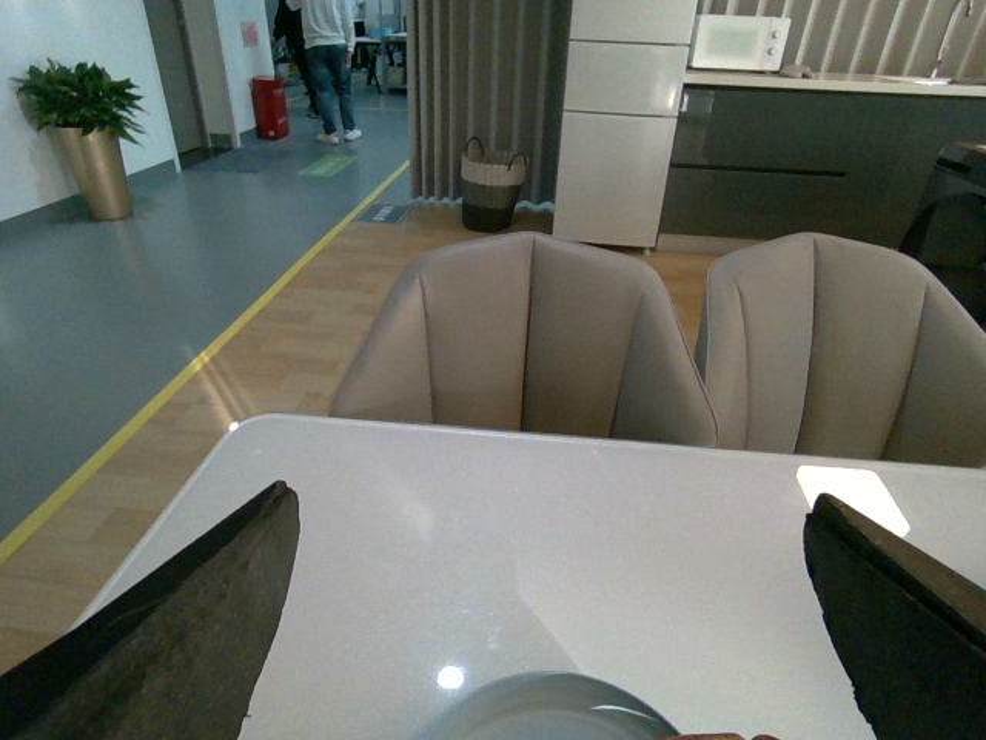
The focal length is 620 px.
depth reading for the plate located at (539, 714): 17.0 in
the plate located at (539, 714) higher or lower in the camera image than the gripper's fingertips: lower
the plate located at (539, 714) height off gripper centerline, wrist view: down 13.8 in
